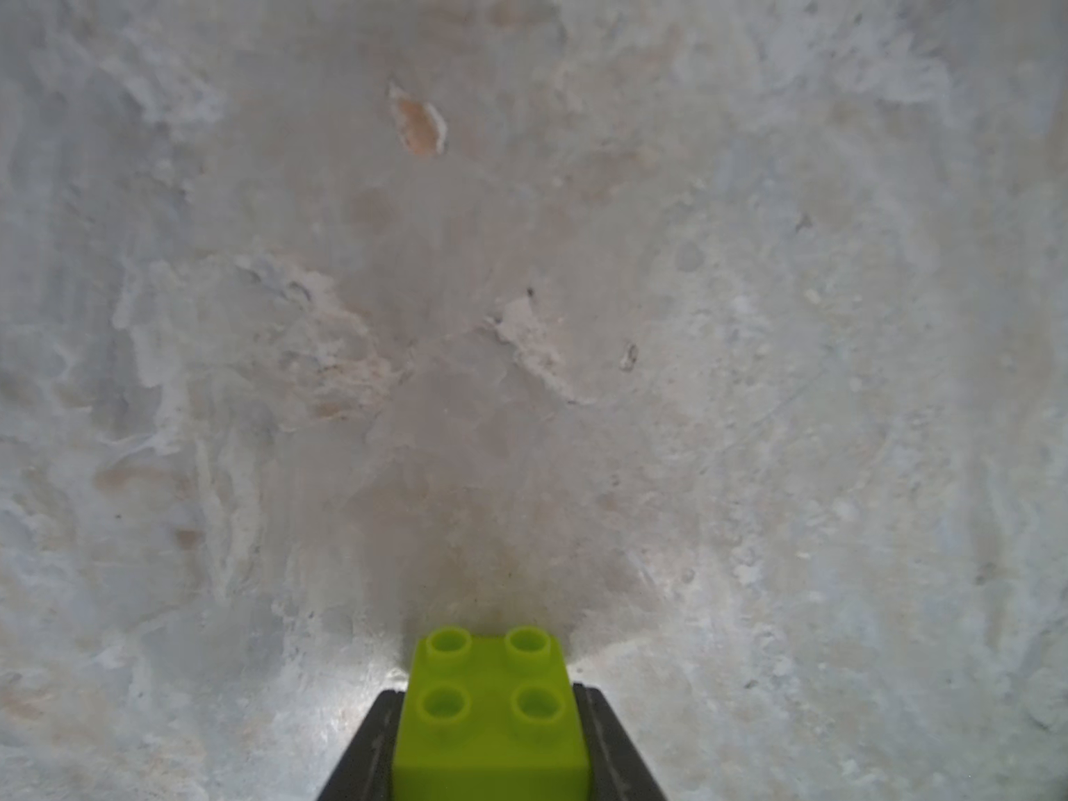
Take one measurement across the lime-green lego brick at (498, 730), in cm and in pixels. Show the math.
Real span ≈ 3.1 cm
Edge pixels: (398, 730), (581, 730)
Span in pixels = 581 − 398 = 183 px
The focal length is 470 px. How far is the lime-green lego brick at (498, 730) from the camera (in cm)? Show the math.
Depth = focal length × real span ÷ span in pixels = 470 × 3.1 ÷ 183 = 8.0 cm
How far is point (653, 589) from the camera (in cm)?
10.3
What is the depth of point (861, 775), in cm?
11.7
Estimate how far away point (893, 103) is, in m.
0.083
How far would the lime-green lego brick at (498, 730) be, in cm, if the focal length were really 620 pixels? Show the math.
Depth = focal length × real span ÷ span in pixels = 620 × 3.1 ÷ 183 = 10.5 cm
